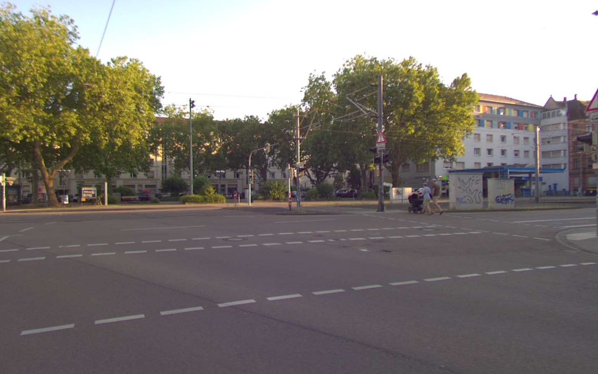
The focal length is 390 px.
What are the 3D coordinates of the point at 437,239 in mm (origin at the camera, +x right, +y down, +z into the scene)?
(4080, 1509, 11766)

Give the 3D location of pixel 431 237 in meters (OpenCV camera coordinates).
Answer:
(4.09, 1.51, 12.34)

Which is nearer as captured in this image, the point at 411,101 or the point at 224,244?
the point at 224,244

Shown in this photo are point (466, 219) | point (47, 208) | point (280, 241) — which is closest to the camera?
point (280, 241)

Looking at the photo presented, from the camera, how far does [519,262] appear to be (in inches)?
327

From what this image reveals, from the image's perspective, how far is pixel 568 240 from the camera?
1205cm

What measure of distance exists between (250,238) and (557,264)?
7.49 m

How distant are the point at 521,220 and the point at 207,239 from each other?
47.7 feet

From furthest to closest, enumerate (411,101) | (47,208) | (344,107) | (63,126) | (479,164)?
(479,164)
(344,107)
(411,101)
(47,208)
(63,126)

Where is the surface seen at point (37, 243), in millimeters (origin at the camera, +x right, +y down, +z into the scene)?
(-7498, 1573, 10525)

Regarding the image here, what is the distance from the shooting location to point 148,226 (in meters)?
15.7

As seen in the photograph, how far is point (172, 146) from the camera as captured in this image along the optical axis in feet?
251

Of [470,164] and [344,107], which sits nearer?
[344,107]

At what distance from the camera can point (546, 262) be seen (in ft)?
27.6

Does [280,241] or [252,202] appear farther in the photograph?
[252,202]

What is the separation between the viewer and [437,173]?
74.3 metres

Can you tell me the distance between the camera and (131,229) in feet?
47.1

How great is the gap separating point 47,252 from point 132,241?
2346 millimetres

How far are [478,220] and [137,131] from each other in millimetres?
32040

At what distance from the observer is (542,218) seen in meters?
19.9

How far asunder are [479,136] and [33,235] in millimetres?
81779

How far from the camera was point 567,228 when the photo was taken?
15.3 meters

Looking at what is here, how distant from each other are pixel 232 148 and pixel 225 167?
611 centimetres
